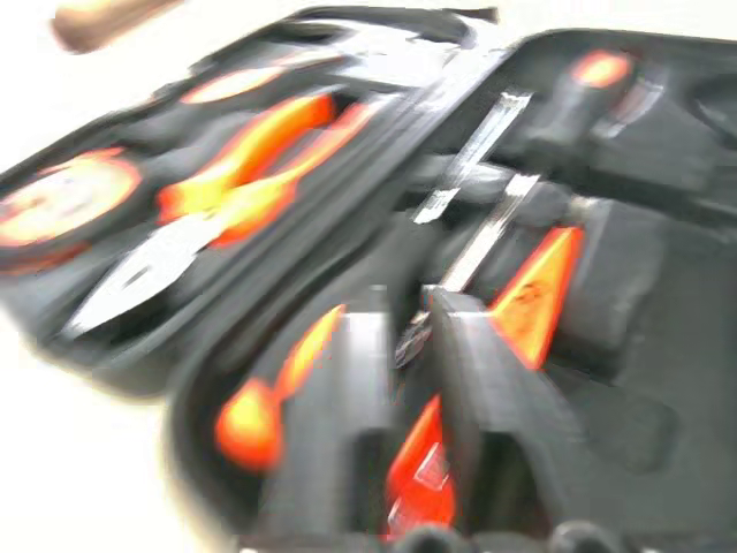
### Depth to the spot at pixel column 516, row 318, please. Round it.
The spot at pixel column 516, row 318 lies at roughly 12 centimeters from the camera.

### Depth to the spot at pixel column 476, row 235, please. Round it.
The spot at pixel column 476, row 235 lies at roughly 14 centimeters from the camera.

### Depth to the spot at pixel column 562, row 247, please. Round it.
The spot at pixel column 562, row 247 lies at roughly 13 centimeters from the camera.

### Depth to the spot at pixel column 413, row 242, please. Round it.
The spot at pixel column 413, row 242 lies at roughly 14 centimeters from the camera.

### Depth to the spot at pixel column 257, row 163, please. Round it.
The spot at pixel column 257, row 163 lies at roughly 18 centimeters from the camera.

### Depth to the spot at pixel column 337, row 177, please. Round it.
The spot at pixel column 337, row 177 lies at roughly 15 centimeters from the camera.

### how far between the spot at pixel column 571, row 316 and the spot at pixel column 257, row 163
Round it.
The straight-line distance between the spot at pixel column 571, row 316 and the spot at pixel column 257, row 163 is 12 centimeters.

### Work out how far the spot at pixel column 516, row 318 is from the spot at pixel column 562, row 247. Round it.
A straight line from the spot at pixel column 516, row 318 to the spot at pixel column 562, row 247 would be 3 centimeters long.

